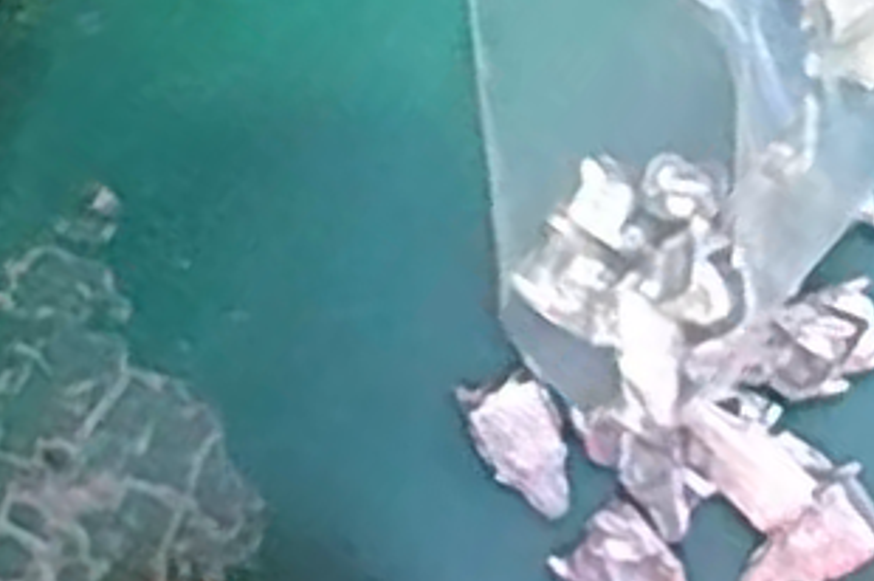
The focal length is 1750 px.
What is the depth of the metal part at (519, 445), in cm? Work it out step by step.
Edge pixels: (505, 376), (555, 520)
True span ≈ 3.1 cm
Span in pixels = sqrt((555 - 505)^2 + (520 - 376)^2) = 152 px
Distance from the camera = focal length * true span / span in pixels = 1750 * 3.1 / 152 = 35.7 cm
